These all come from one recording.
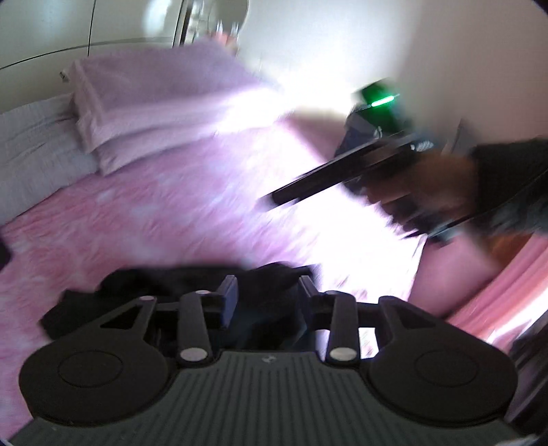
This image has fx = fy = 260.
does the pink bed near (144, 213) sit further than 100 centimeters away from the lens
no

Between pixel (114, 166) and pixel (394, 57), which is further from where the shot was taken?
I'd go with pixel (394, 57).

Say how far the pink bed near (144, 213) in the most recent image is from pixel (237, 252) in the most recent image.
Somewhere around 23 centimeters.

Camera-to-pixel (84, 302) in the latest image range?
Looks like 32 centimeters.

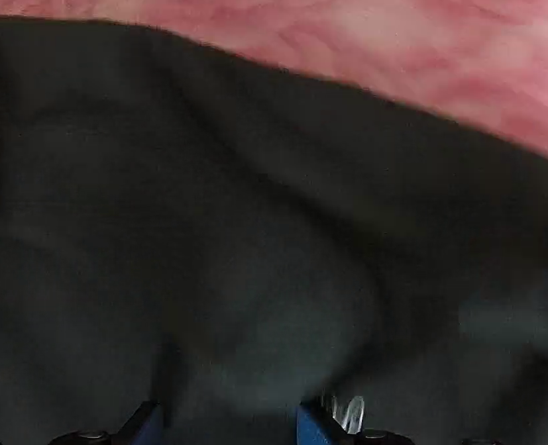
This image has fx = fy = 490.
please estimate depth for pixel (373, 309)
About 15 centimeters from the camera.

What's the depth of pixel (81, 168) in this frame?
It's roughly 16 centimeters from the lens.

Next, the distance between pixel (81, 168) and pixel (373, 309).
Just about 11 centimeters.

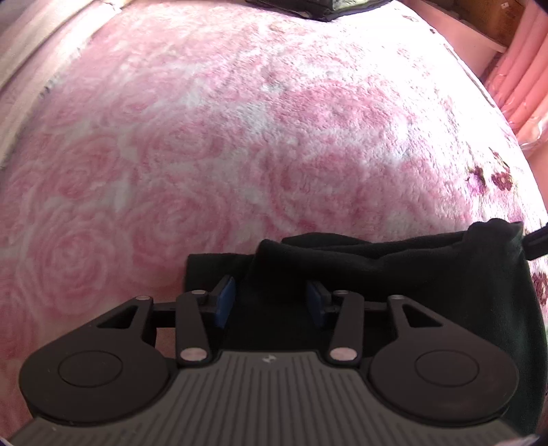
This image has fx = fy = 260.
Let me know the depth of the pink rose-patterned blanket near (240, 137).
Its depth is about 21 centimeters.

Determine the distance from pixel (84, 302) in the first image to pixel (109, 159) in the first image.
That's roughly 42 centimeters.

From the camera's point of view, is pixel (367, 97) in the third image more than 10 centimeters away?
yes

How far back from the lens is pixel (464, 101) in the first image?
Depth: 92 centimeters.

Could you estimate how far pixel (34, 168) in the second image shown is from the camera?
It's 16 centimeters away.

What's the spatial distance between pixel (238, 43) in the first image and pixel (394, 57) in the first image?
About 124 centimeters apart.

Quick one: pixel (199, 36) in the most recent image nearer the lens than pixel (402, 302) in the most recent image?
no

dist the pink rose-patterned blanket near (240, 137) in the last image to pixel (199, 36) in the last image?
It comes to 27 centimeters.

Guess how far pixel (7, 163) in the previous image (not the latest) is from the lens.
The depth is 17 centimeters.

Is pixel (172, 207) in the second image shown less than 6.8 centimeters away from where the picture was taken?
no

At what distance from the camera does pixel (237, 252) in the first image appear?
54 centimeters, roughly.

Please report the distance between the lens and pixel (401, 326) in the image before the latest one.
Roughly 15 centimeters from the viewpoint.

